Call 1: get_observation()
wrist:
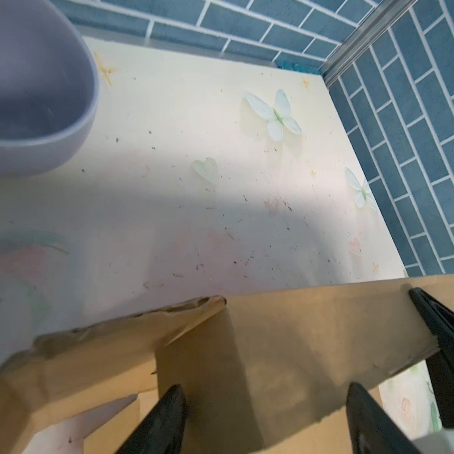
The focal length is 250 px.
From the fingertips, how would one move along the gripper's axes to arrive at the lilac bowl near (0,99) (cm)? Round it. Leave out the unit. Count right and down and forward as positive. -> -20, -10, +17
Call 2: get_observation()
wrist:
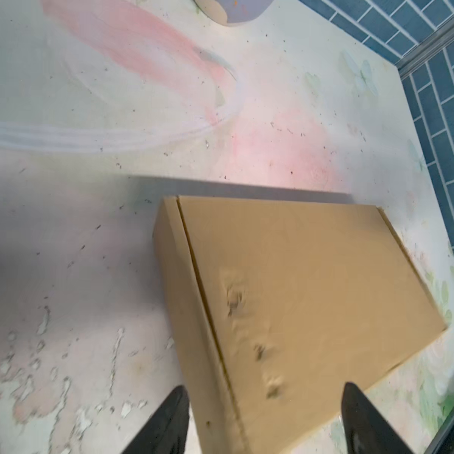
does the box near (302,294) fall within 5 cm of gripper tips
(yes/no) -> no
